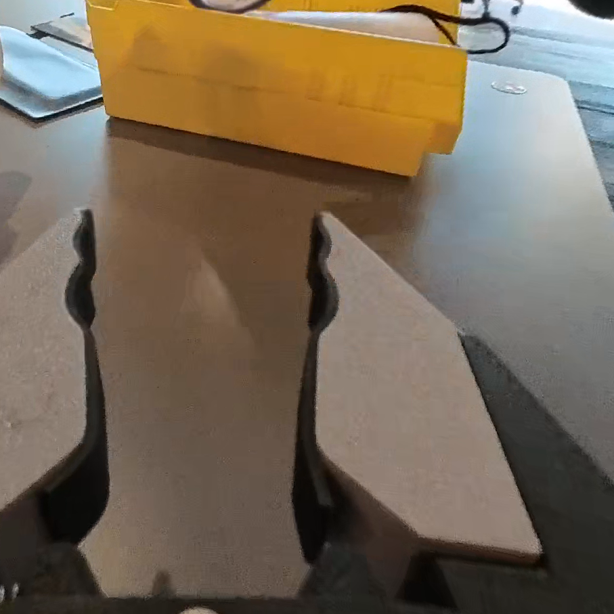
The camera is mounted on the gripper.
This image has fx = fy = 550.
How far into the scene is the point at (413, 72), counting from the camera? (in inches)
14.5 inches
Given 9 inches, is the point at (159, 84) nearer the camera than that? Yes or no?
no
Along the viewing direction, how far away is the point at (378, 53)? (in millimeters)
361 millimeters
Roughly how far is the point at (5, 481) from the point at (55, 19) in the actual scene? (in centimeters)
77.1 centimeters
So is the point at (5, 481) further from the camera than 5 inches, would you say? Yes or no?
no
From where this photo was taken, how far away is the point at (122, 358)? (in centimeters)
26.7 centimeters
